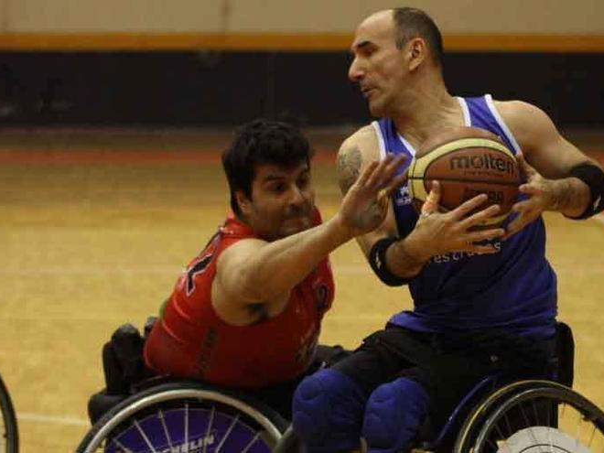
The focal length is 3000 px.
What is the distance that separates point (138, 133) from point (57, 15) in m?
1.72

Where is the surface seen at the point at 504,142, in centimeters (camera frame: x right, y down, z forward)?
(51, -21, 750)

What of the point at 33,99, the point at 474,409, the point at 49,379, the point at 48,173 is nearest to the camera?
the point at 474,409

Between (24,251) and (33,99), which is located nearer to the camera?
(24,251)

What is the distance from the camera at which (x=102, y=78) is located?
35.5 m

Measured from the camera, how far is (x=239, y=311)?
23.9 ft

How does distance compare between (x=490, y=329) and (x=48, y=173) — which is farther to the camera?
(x=48, y=173)

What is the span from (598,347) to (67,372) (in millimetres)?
2555

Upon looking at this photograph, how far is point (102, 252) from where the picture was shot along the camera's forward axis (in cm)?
1898

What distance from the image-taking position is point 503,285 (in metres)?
7.45

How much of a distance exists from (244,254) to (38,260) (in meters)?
11.3

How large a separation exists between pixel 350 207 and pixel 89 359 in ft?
22.0

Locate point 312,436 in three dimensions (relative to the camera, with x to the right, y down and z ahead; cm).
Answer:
(2, 49, 699)

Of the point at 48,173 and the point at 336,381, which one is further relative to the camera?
the point at 48,173

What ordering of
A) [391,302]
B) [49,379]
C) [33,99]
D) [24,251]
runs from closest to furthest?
[49,379] → [391,302] → [24,251] → [33,99]

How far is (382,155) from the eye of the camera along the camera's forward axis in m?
7.58

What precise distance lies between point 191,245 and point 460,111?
38.4 feet

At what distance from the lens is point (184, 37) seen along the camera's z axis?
35.6 meters

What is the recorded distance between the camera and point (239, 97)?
3557cm

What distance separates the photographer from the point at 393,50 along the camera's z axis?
7.64 meters

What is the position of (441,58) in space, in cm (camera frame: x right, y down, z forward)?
(37, -45, 794)

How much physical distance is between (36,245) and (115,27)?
648 inches

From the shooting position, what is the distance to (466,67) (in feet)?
116
